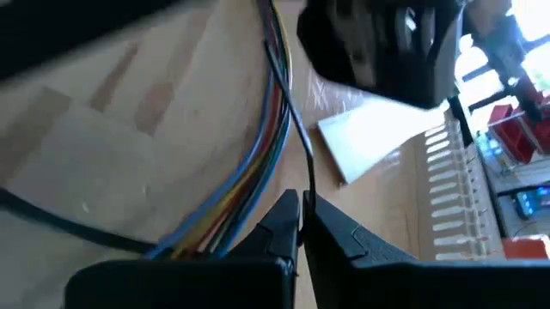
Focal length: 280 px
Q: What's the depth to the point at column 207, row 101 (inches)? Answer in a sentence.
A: It's 6 inches away.
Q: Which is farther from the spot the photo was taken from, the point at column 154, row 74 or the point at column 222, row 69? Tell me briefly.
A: the point at column 222, row 69
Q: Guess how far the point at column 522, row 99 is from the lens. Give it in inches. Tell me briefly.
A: Close to 89 inches.
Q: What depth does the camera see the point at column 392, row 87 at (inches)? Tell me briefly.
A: About 4 inches.
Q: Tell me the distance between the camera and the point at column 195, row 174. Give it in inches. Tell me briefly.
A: Somewhere near 5 inches.
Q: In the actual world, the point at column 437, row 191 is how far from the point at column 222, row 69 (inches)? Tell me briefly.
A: Looks like 9 inches.
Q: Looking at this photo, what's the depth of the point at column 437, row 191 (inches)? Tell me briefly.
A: Estimated at 10 inches.
